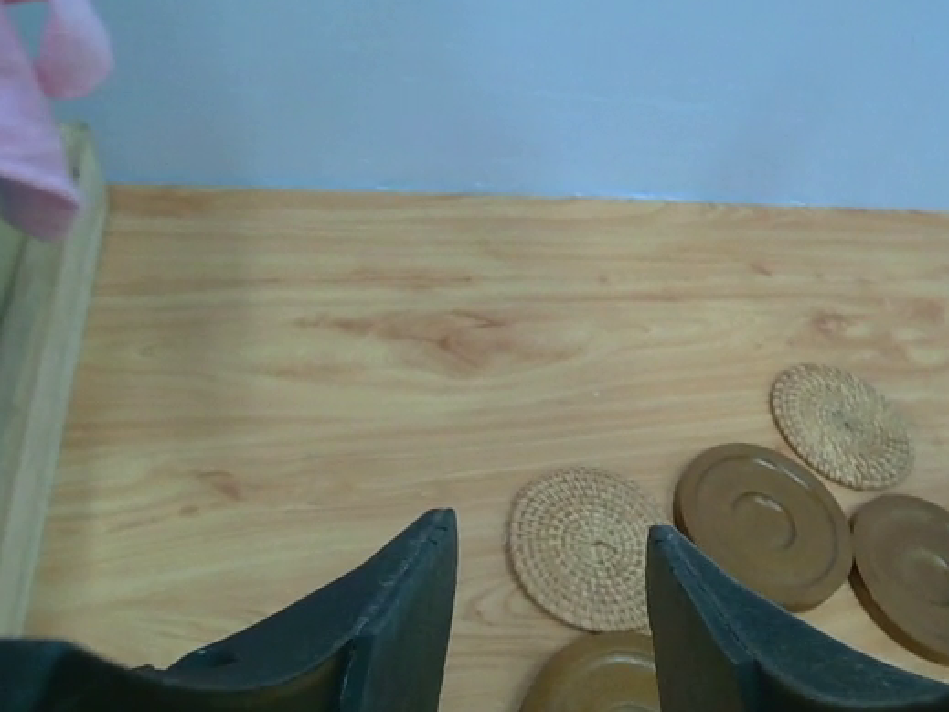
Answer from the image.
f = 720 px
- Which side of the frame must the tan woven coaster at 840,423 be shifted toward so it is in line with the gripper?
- Left.
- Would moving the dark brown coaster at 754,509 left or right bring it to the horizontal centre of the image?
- Left.
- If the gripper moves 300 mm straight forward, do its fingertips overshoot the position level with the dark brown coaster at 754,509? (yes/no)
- Yes.
